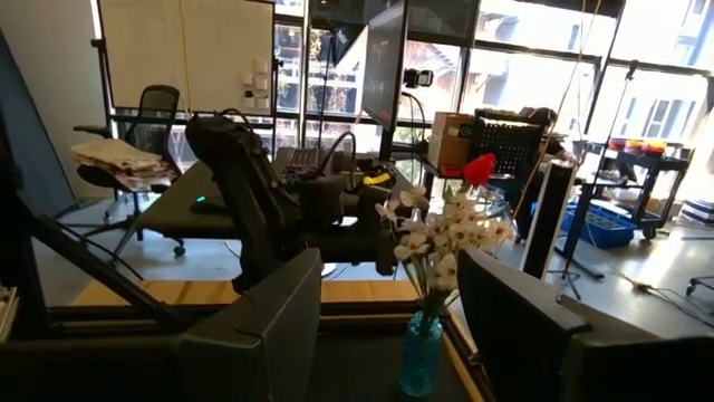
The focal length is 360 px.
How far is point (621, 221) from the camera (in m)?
3.529
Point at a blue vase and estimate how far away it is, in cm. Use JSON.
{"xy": [422, 341], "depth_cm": 54.0}
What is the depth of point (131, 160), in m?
2.158
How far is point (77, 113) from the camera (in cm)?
277.3
